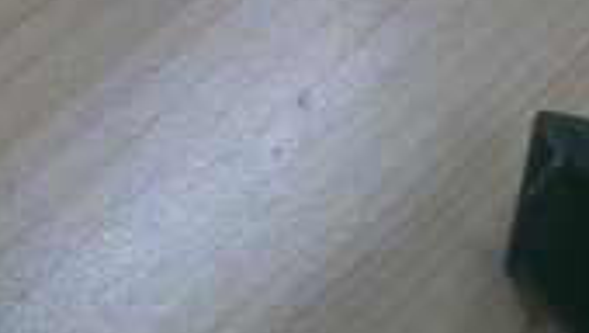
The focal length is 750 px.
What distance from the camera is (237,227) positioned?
10.6cm

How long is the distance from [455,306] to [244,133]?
0.125 ft

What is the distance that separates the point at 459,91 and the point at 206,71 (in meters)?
0.039

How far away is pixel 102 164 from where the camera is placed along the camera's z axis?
10.6 centimetres

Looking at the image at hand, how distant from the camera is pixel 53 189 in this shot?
0.104 meters

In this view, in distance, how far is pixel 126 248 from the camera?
0.102m

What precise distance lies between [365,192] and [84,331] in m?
0.044

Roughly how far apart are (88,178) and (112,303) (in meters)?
0.019

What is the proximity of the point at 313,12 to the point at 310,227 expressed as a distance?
1.45 inches

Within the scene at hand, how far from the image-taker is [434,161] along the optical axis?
11.6 centimetres

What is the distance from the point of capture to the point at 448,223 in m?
0.112

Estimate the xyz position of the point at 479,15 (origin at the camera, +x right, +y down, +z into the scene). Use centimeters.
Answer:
(2.9, -2.4, 12.8)

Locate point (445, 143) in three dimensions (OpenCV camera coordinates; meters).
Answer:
(0.022, -0.003, 0.117)

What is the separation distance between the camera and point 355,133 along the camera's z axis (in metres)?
0.115

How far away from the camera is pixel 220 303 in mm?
101

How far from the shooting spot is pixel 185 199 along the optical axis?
106 mm

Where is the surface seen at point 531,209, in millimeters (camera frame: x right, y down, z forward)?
(22, 4, 75)

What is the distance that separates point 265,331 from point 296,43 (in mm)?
46
